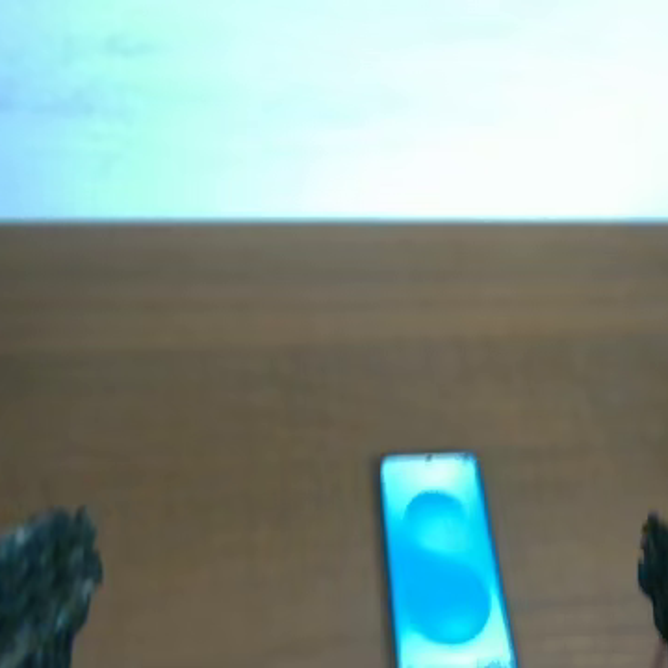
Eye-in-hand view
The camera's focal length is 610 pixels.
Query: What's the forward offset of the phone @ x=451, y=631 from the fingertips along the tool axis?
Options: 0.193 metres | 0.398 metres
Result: 0.193 metres
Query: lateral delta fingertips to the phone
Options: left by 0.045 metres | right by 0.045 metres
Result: right by 0.045 metres
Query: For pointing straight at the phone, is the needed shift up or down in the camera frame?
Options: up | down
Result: down
